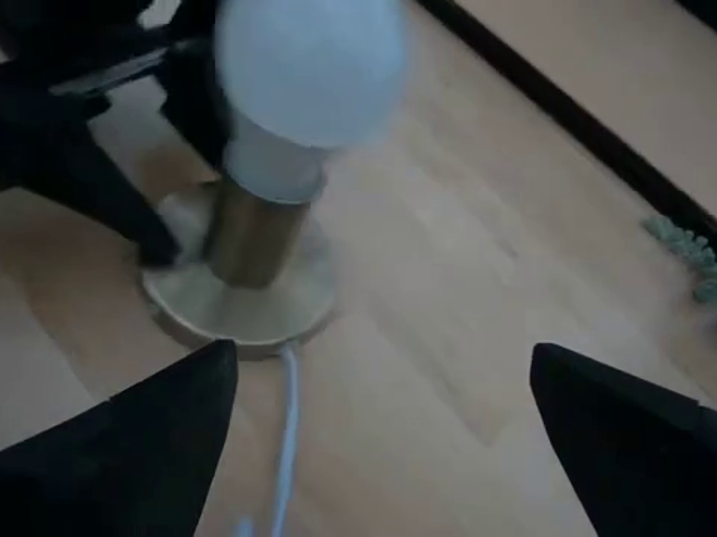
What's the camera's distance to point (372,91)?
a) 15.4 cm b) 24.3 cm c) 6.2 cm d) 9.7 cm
a)
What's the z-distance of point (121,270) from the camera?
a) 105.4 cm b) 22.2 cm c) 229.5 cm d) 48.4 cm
b)
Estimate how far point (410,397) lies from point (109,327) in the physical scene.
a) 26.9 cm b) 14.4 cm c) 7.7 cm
b)
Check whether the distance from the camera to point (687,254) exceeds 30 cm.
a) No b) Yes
b)
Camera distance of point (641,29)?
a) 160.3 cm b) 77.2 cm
b)
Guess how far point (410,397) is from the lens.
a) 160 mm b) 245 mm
b)
